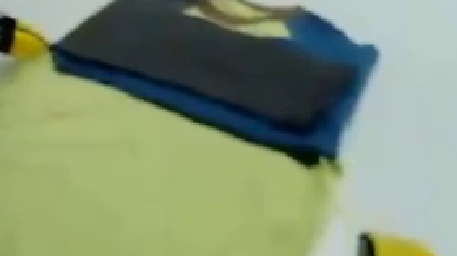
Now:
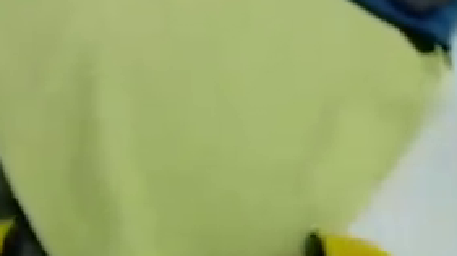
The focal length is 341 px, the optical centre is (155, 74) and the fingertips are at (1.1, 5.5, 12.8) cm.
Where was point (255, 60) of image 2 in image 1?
[143, 232]
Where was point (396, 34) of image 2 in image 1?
[281, 157]
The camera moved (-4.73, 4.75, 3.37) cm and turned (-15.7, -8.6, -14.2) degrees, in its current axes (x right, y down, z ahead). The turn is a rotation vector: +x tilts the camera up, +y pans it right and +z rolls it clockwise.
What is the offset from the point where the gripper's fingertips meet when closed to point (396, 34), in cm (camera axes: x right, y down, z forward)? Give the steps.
Match in image 1: (281, 157)
Lens distortion: too large to triangulate
Estimated depth ≈ 17.8 cm
Right of the camera ≈ 15.4 cm
Down from the camera ≈ -2.6 cm
From the fingertips = (right, down, depth) − fingertips = (15.4, -2.6, 17.8) − (1.1, 5.5, 12.8) = (14.3, -8.1, 5.0) cm
Between the fingers? no
